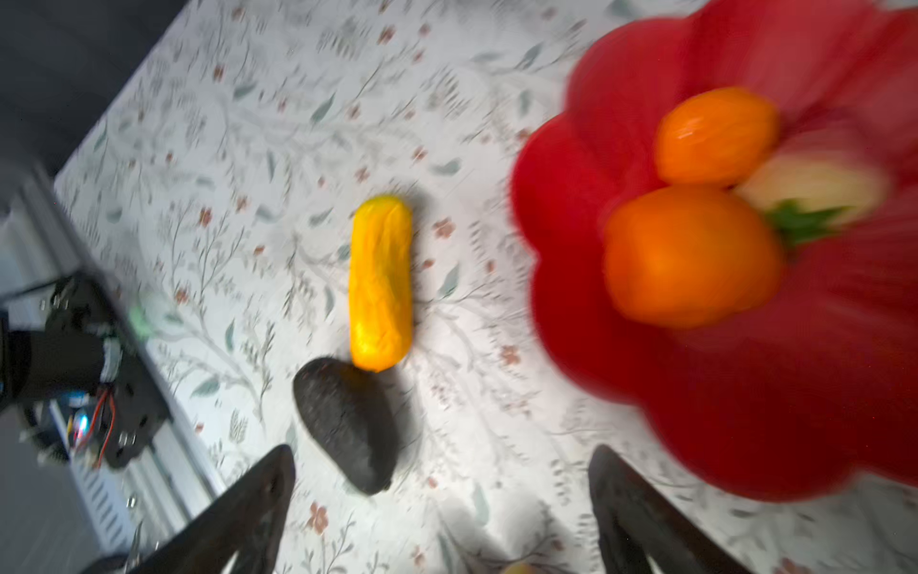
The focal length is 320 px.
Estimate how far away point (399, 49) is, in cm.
30.4
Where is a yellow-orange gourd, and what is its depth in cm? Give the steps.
Location: (380, 240)
Opposite edges: (380, 196), (380, 370)
Size in the image = 370 - 196 = 174 px
Real size ≈ 11.5 cm
Depth = focal length * real size / size in the image = 320 * 11.5 / 174 = 21.1 cm
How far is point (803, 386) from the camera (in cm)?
17.1
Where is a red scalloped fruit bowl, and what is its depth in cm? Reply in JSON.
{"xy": [776, 397], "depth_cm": 17.1}
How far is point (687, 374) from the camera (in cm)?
18.9
